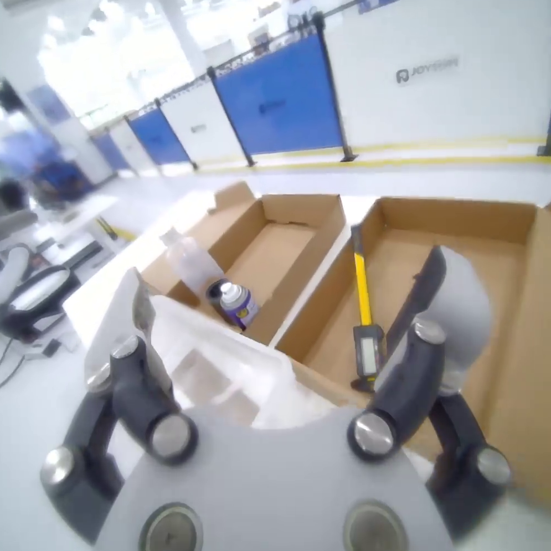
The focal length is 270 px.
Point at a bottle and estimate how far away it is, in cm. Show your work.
Pixel: (189, 261)
Opposite edges: (175, 272), (202, 248)
Span in pixels = √((202 − 175)² + (272 − 248)²) = 36 px
Physical span ≈ 6.0 cm
Distance from the camera = focal length × physical span / span in pixels = 270 × 6.0 / 36 = 45.0 cm
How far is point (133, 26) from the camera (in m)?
3.405
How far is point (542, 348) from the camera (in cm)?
21.3
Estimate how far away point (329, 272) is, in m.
0.381
